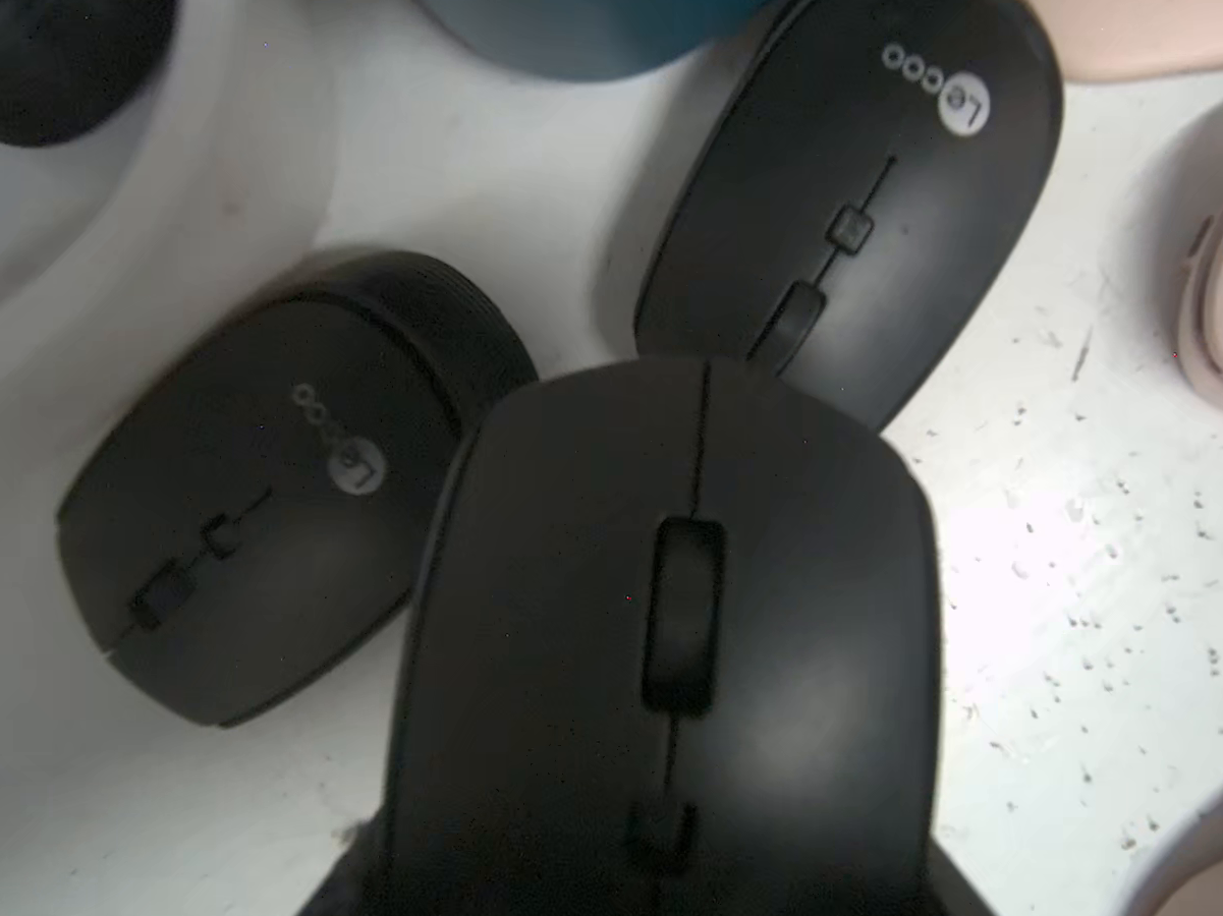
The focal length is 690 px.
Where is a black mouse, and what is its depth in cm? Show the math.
Location: (874, 164)
Opposite edges: (724, 114), (1007, 255)
Span in pixels = √((1007 − 724)² + (255 − 114)²) = 316 px
Actual span ≈ 5.6 cm
Distance from the camera = focal length × actual span / span in pixels = 690 × 5.6 / 316 = 12.2 cm
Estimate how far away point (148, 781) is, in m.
0.147
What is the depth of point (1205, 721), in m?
0.154
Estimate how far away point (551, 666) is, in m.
0.067
